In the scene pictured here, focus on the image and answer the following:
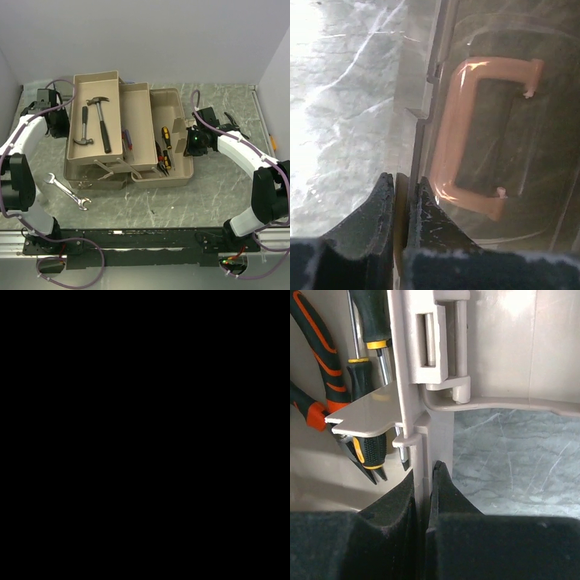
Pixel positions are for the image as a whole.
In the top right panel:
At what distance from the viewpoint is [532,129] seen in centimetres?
26.9

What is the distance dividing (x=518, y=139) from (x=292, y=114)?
0.556ft

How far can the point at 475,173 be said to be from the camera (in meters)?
0.270

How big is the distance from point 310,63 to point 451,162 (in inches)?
4.85

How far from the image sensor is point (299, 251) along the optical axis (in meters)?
0.033

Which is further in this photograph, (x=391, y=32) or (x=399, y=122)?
(x=399, y=122)

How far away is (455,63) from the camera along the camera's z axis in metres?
0.234

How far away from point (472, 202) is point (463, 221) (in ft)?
0.063

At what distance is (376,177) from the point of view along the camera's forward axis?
0.827ft

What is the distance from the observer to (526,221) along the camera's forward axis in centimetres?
30.0

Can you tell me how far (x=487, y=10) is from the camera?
0.227 m

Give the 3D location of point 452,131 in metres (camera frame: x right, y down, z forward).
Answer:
(0.013, -0.010, 0.251)

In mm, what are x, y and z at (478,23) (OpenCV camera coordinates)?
(30, -83, 229)

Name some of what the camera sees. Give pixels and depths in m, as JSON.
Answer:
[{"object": "lid", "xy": [560, 47], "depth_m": 0.251}]

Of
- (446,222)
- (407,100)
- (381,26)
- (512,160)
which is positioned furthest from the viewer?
(512,160)

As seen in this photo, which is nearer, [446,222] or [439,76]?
[446,222]

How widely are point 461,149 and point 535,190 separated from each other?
8.2 cm

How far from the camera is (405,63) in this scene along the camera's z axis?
22.6cm
